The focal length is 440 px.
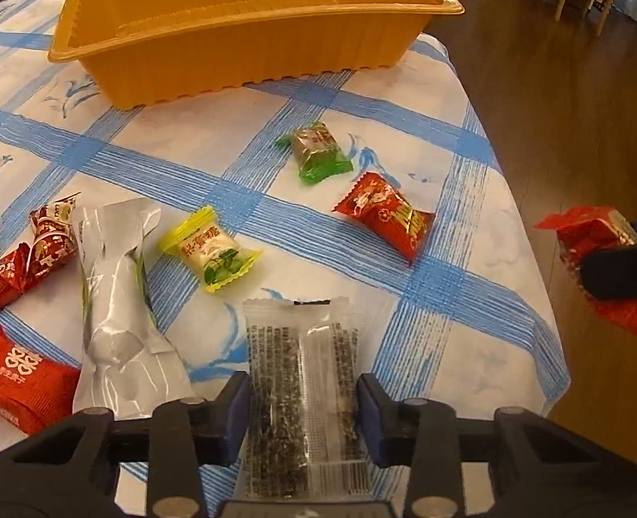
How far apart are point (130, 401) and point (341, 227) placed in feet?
0.43

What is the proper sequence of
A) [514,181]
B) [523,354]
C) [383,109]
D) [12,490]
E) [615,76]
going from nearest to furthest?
[12,490], [523,354], [383,109], [514,181], [615,76]

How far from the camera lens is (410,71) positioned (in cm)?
32.0

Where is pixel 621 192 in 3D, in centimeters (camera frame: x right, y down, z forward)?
(121.1, -27.7, 145.1)

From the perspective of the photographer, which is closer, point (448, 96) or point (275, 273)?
point (275, 273)

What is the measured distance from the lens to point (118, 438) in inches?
3.33

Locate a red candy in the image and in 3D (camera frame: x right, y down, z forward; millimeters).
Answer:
(386, 213), at (32, -22, 207)

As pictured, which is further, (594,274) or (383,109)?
(383,109)

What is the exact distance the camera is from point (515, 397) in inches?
6.90

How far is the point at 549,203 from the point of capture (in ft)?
4.45

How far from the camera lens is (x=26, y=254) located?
182 mm

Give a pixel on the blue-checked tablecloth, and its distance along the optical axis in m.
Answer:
(407, 267), 0.211 m

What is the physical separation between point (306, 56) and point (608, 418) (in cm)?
116.7

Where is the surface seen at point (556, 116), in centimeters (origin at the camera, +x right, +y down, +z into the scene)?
(106.4, -64.0, 169.6)

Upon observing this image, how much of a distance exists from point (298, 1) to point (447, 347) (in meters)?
0.37

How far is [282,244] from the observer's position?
0.699 ft

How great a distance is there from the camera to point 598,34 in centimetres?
247.2

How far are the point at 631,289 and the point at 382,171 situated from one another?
152 millimetres

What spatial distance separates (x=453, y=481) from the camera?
6.5 centimetres

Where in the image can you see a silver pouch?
(116, 308)

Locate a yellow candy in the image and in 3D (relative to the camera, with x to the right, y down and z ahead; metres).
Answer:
[208, 250], at (-0.050, -0.004, 0.195)

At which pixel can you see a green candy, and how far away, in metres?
(314, 149), 0.235 metres
